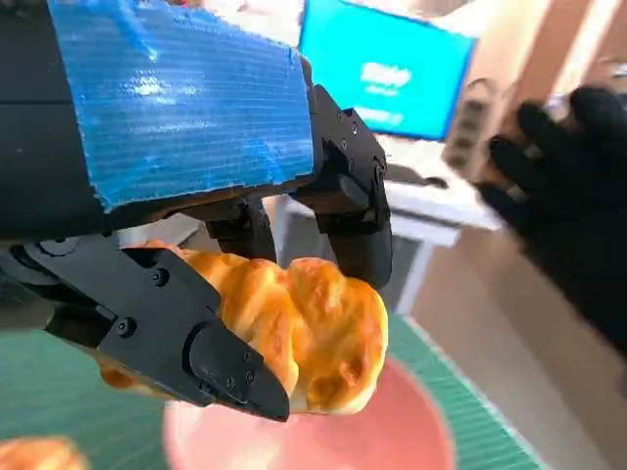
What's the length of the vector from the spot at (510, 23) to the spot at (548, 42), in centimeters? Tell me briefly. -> 43 centimetres or so.
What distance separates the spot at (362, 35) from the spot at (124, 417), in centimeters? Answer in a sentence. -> It comes to 110 centimetres.
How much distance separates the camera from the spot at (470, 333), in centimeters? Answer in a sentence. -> It's 194 centimetres away.
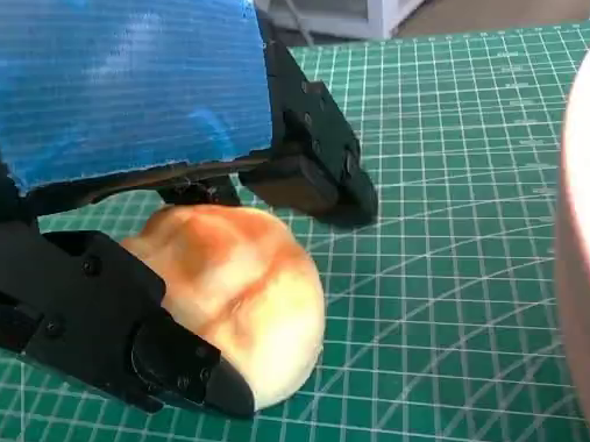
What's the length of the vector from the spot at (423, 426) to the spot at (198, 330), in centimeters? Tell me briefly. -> 8 centimetres or so.
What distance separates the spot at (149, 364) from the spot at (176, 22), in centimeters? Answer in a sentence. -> It comes to 6 centimetres.
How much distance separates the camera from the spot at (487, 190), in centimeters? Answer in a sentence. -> It's 20 centimetres away.
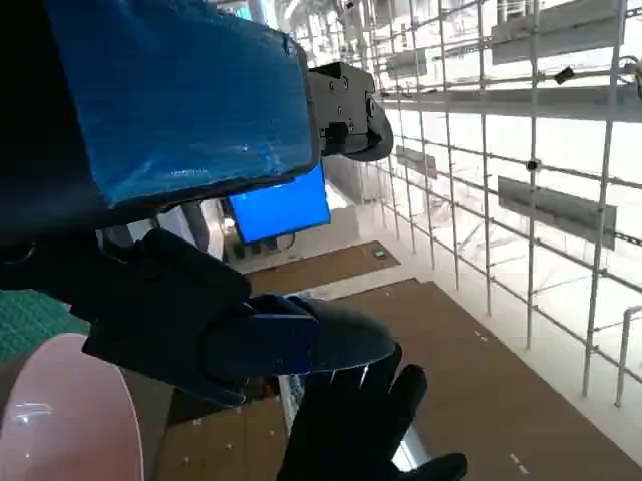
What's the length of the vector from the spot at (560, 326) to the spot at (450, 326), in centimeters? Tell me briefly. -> 75 centimetres or so.
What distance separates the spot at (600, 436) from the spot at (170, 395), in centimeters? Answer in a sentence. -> It comes to 253 centimetres.
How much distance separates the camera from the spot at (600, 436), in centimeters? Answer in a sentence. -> It's 205 centimetres away.
